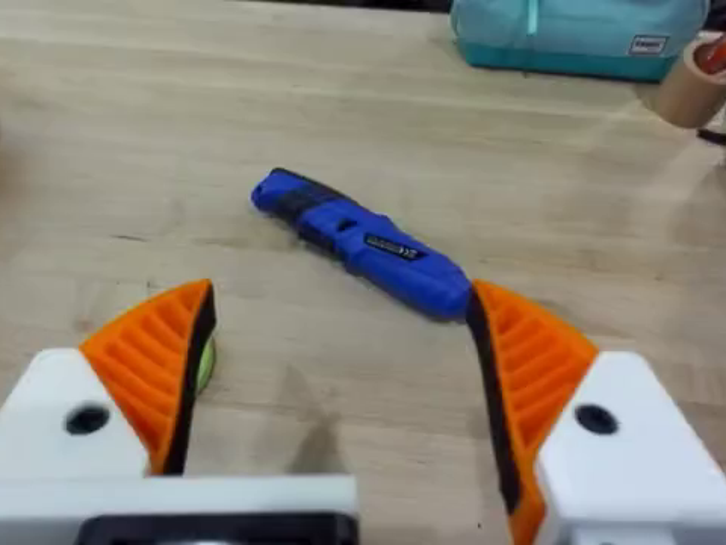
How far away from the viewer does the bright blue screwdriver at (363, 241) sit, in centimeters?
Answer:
44.0
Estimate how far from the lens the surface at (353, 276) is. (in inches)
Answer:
19.6
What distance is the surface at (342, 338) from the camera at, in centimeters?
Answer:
48.6
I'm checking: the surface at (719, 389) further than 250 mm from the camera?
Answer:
Yes
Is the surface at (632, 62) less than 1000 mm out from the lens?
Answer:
Yes
